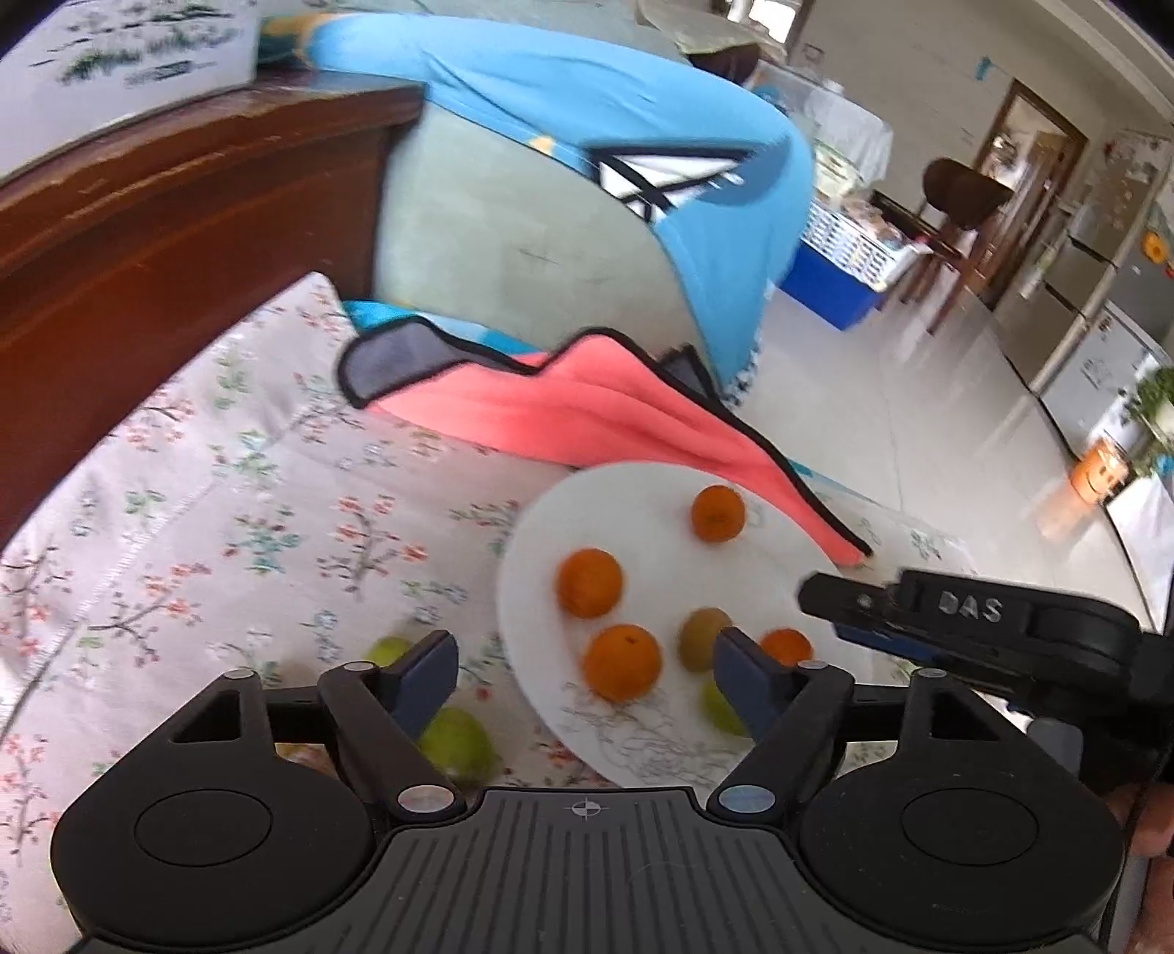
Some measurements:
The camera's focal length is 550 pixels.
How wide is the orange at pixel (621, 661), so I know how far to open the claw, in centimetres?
3.4
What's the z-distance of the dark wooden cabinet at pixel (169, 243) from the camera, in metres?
0.198
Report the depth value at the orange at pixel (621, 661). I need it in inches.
8.7
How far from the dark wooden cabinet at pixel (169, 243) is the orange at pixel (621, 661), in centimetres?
30.8
